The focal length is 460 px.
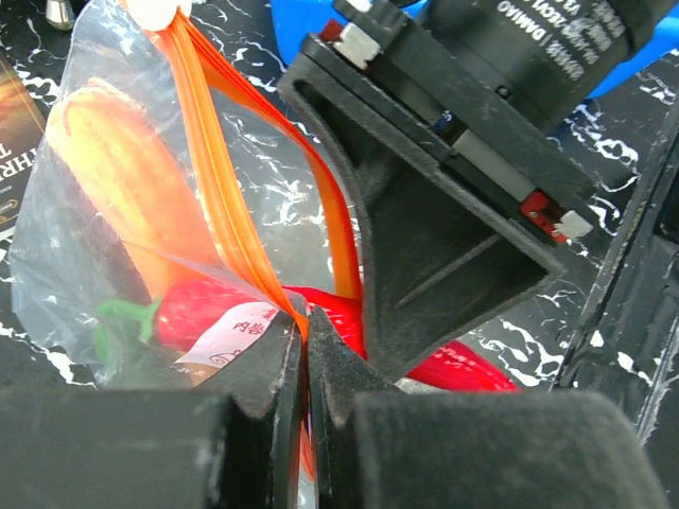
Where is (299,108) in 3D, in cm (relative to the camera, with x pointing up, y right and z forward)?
(3.9, -1.1, 12.3)

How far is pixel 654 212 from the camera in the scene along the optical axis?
458 mm

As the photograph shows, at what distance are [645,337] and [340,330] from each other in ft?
1.21

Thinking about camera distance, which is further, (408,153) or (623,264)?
(623,264)

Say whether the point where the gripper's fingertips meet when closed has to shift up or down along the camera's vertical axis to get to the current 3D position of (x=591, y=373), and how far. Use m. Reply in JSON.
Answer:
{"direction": "down", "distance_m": 0.081}

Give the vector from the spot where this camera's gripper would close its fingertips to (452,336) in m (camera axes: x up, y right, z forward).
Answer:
(-0.009, 0.051, 0.017)

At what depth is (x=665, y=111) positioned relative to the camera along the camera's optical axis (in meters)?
0.50

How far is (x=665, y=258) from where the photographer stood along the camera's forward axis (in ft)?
1.46

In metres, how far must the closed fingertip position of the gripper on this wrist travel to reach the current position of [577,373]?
0.34

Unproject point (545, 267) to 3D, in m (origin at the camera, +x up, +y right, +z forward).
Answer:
(-0.004, 0.060, 0.138)

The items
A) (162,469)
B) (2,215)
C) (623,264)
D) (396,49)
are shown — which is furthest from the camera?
(623,264)

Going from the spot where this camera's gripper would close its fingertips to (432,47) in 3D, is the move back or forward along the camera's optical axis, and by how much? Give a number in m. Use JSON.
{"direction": "back", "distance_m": 0.038}

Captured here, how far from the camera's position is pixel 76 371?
335 millimetres

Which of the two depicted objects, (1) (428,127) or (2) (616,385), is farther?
(2) (616,385)

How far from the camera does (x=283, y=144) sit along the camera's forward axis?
0.42 m

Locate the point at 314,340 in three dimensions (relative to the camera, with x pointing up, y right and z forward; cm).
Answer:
(-2.1, -0.6, 11.0)

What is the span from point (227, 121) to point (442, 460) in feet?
1.39

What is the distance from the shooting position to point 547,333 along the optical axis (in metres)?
0.40

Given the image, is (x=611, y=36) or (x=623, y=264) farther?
(x=623, y=264)

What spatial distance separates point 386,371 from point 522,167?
3.56 inches

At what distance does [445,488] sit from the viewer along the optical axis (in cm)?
3.1

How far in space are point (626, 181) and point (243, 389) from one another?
1.617 ft

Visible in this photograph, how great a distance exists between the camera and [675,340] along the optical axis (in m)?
0.42

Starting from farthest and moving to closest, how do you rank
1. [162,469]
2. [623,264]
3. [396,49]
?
1. [623,264]
2. [396,49]
3. [162,469]

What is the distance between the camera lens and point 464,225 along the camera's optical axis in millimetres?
146

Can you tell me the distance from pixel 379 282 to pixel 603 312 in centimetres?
34.4

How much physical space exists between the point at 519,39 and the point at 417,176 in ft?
0.14
